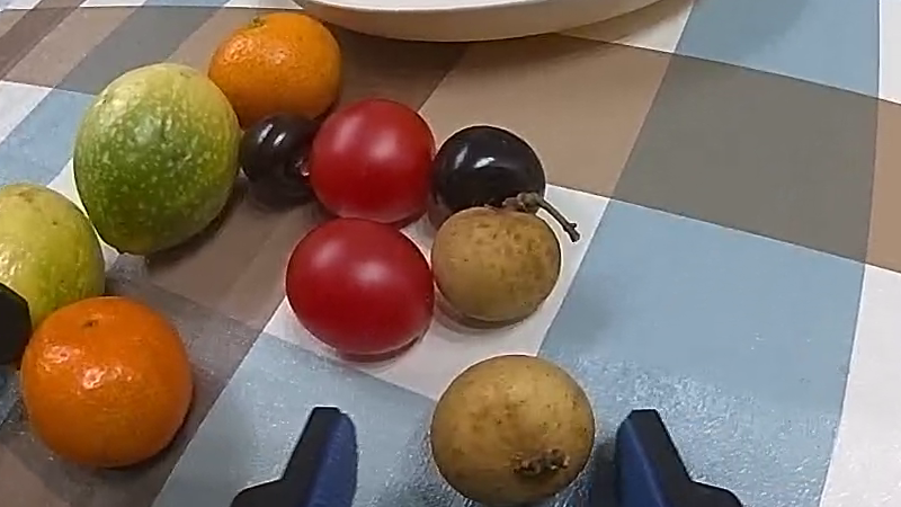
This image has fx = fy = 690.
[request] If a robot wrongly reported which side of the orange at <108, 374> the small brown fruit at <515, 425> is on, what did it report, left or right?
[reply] Left.
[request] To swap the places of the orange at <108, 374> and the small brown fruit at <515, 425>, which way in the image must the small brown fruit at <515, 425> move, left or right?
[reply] Left.
